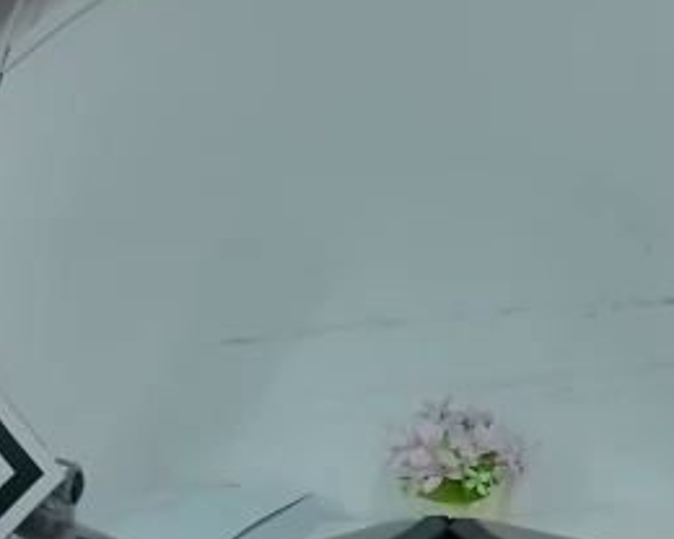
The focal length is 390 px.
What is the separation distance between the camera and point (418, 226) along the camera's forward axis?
1.958ft

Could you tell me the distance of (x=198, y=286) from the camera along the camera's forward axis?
0.739 metres

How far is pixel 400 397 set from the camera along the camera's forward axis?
21.91 inches

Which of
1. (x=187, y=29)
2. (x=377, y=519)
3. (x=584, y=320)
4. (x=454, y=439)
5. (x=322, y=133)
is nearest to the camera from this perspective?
(x=454, y=439)

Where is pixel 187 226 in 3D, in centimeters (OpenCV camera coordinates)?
(-28.5, -8.4, 77.4)

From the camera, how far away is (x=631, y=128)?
49.5 centimetres

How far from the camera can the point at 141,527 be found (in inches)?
17.99

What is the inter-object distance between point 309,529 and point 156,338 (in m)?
0.460

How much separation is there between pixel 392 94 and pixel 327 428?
22.19 inches

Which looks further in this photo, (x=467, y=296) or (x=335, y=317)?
(x=335, y=317)

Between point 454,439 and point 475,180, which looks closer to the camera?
point 454,439

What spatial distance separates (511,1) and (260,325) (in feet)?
2.388

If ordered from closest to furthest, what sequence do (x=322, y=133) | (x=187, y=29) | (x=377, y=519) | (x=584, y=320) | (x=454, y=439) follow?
(x=454, y=439)
(x=584, y=320)
(x=377, y=519)
(x=322, y=133)
(x=187, y=29)

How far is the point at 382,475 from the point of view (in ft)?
1.784

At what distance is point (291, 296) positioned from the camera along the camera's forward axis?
658mm

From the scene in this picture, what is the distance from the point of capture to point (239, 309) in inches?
27.31

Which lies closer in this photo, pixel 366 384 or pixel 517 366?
pixel 517 366

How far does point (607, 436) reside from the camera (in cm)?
42.5

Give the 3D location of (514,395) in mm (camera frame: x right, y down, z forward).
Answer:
(246, 176, 492)

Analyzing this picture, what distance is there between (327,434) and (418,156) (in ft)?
1.521

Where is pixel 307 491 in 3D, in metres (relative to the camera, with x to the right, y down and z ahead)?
(-0.060, 0.338, 0.561)

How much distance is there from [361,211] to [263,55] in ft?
1.376

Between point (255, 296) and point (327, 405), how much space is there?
222 millimetres
